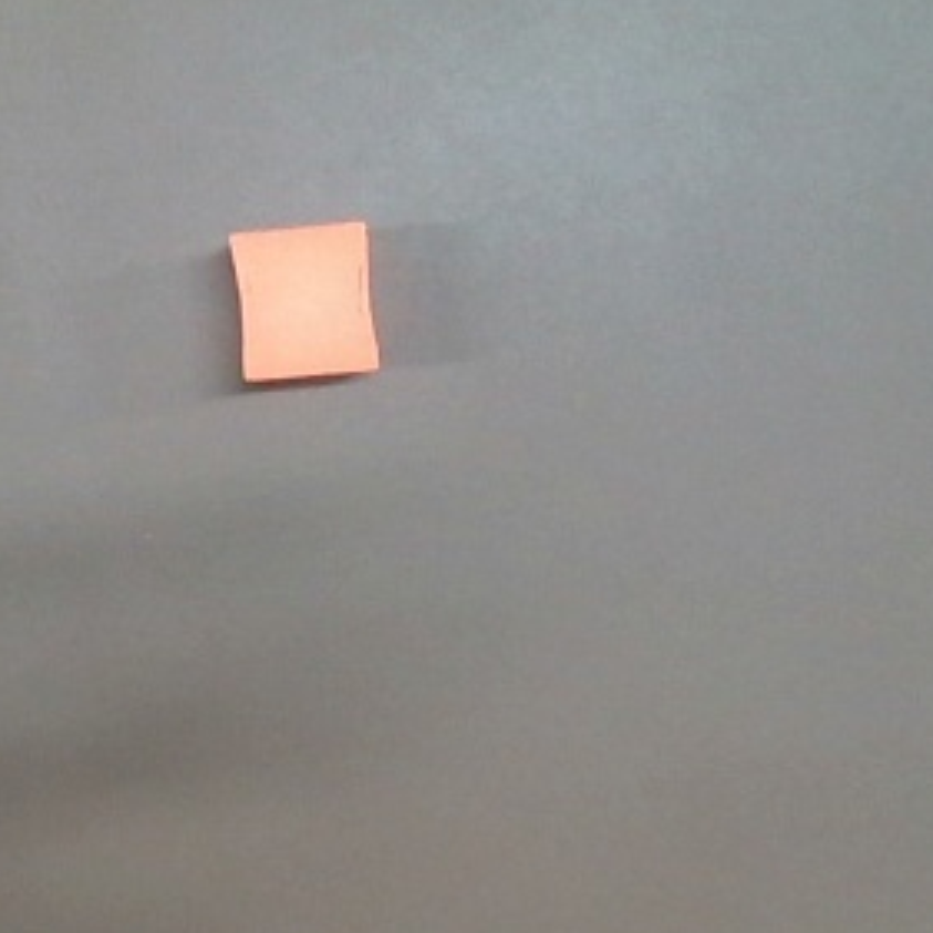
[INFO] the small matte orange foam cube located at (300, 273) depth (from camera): 588 mm
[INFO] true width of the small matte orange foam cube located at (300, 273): 56 mm
